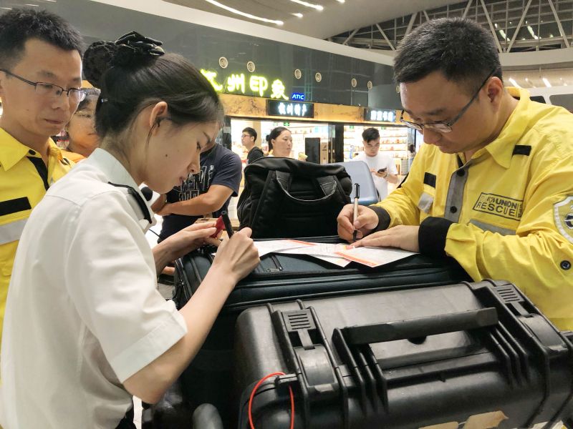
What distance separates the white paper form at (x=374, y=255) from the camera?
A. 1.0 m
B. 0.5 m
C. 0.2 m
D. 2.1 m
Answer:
A
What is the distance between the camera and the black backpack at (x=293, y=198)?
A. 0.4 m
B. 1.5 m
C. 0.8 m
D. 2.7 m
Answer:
B
